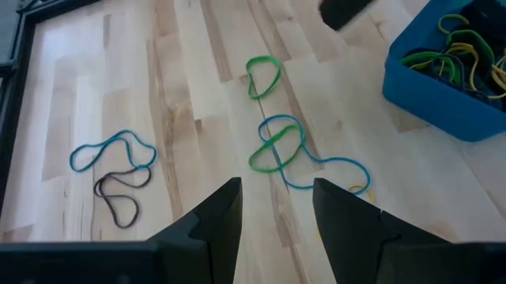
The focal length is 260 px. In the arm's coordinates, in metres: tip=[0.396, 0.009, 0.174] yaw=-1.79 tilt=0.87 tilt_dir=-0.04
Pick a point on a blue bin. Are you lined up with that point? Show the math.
Blue bin: at (471, 121)
Spot straight below the gripper: (301, 243)
Gap right in the picture ≈ 0.162 m
Gap up in the picture ≈ 0.092 m
Picture right, in the arm's axes = (cos(yaw), sin(yaw)) = (cos(-1.79), sin(-1.79)) = (-0.217, -0.976)
Picture up, in the arm's axes = (-sin(yaw), cos(yaw)) = (0.976, -0.217)
Move = gap right * picture right + gap up * picture up = 0.162 * (-0.217, -0.976) + 0.092 * (0.976, -0.217) = (0.055, -0.178) m
New position = tip + move = (0.396, 0.009) + (0.055, -0.178) = (0.451, -0.169) m
Distance to move = sqrt(0.055^2 + (-0.178)^2) = 0.186 m
Lined up (within 0.02 m)? 0.186 >= 0.02, so no
